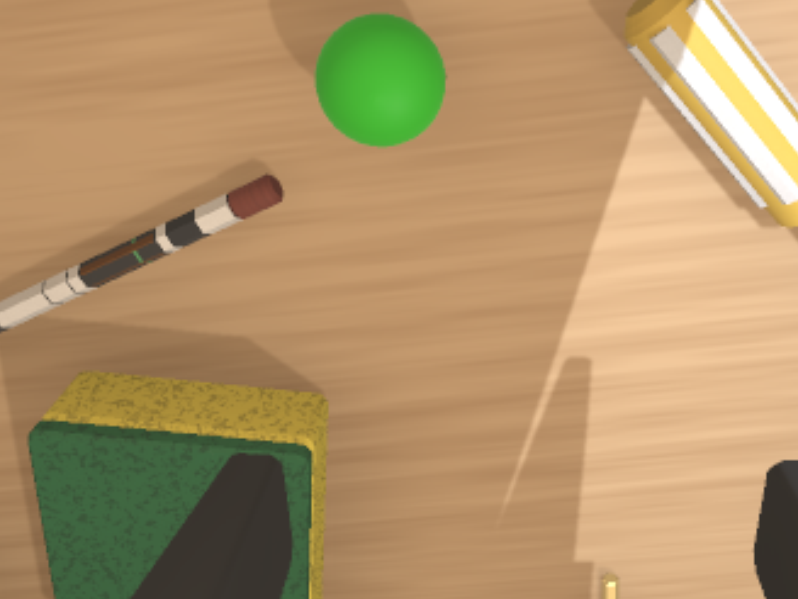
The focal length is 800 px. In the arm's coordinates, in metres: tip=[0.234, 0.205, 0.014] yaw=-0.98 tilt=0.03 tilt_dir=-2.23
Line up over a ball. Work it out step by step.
Ball: pixel (380, 79)
Where the gripper would land: (506, 201)
Gap right in the picture: about -0.025 m
Gap up in the picture: about 0.036 m
Picture right, in the arm's axes = (cos(yaw), sin(yaw)) = (cos(-0.98), sin(-0.98)) = (0.557, -0.830)
Picture up, in the arm's axes = (-sin(yaw), cos(yaw)) = (0.830, 0.557)
Move = gap right * picture right + gap up * picture up = -0.025 * (0.557, -0.830) + 0.036 * (0.830, 0.557) = (0.016, 0.041) m
Goal = tip + move = (0.234, 0.205) + (0.016, 0.041) = (0.250, 0.246) m
Distance to move = sqrt(0.016^2 + 0.041^2) = 0.044 m
Already lined up (within 0.02 m)? 0.044 >= 0.02, so no
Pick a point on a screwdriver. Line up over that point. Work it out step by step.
Screwdriver: pixel (779, 159)
Where the gripper would land: (506, 201)
Gap right in the picture: about 0.058 m
Gap up in the picture: about 0.016 m
Picture right, in the arm's axes = (cos(yaw), sin(yaw)) = (cos(-0.98), sin(-0.98)) = (0.557, -0.830)
Picture up, in the arm's axes = (-sin(yaw), cos(yaw)) = (0.830, 0.557)
Move = gap right * picture right + gap up * picture up = 0.058 * (0.557, -0.830) + 0.016 * (0.830, 0.557) = (0.046, -0.039) m
Goal = tip + move = (0.234, 0.205) + (0.046, -0.039) = (0.280, 0.166) m
Distance to move = sqrt(0.046^2 + (-0.039)^2) = 0.060 m
Already lined up (within 0.02 m)? 0.060 >= 0.02, so no
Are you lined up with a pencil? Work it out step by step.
Pencil: pixel (96, 271)
Where the gripper would land: (506, 201)
Gap right in the picture: about -0.101 m
Gap up in the picture: about -0.016 m
Picture right, in the arm's axes = (cos(yaw), sin(yaw)) = (cos(-0.98), sin(-0.98)) = (0.557, -0.830)
Picture up, in the arm's axes = (-sin(yaw), cos(yaw)) = (0.830, 0.557)
Move = gap right * picture right + gap up * picture up = -0.101 * (0.557, -0.830) + (-0.016) * (0.830, 0.557) = (-0.070, 0.075) m
Goal = tip + move = (0.234, 0.205) + (-0.070, 0.075) = (0.164, 0.280) m
Distance to move = sqrt((-0.070)^2 + 0.075^2) = 0.103 m
Lined up (within 0.02 m)? 0.103 >= 0.02, so no
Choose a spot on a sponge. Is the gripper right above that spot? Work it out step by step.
Sponge: pixel (144, 483)
Where the gripper would land: (506, 201)
Gap right in the picture: about -0.090 m
Gap up in the picture: about -0.064 m
Picture right, in the arm's axes = (cos(yaw), sin(yaw)) = (cos(-0.98), sin(-0.98)) = (0.557, -0.830)
Picture up, in the arm's axes = (-sin(yaw), cos(yaw)) = (0.830, 0.557)
Move = gap right * picture right + gap up * picture up = -0.090 * (0.557, -0.830) + (-0.064) * (0.830, 0.557) = (-0.103, 0.039) m
Goal = tip + move = (0.234, 0.205) + (-0.103, 0.039) = (0.131, 0.244) m
Distance to move = sqrt((-0.103)^2 + 0.039^2) = 0.110 m
Lined up (within 0.02 m)? 0.110 >= 0.02, so no
